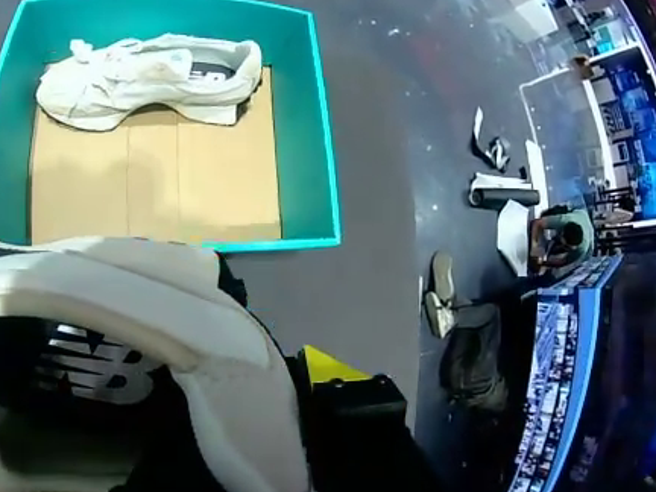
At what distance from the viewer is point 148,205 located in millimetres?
359

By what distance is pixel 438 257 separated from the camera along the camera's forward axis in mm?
1742

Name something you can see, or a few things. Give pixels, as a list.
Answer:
- white shoe (18, 337)

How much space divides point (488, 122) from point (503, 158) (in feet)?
1.040

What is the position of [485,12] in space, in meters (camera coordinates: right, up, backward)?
(1.929, 2.586, -2.646)

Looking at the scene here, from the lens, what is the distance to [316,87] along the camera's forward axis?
0.340m

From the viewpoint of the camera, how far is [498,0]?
2.741m

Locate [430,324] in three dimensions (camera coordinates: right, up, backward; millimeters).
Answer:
(575, -431, -1690)

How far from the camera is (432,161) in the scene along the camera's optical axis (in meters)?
1.817

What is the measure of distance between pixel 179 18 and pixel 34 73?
21.1 cm

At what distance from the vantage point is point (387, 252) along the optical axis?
1.849 ft

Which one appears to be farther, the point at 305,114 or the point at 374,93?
the point at 374,93

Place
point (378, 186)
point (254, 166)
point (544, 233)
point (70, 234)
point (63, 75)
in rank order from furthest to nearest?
point (544, 233)
point (378, 186)
point (254, 166)
point (70, 234)
point (63, 75)

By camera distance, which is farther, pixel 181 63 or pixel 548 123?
pixel 548 123

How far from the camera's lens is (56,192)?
292mm

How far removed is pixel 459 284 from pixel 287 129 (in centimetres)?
178.5

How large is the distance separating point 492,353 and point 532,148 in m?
2.257

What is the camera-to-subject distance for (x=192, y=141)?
38.7cm
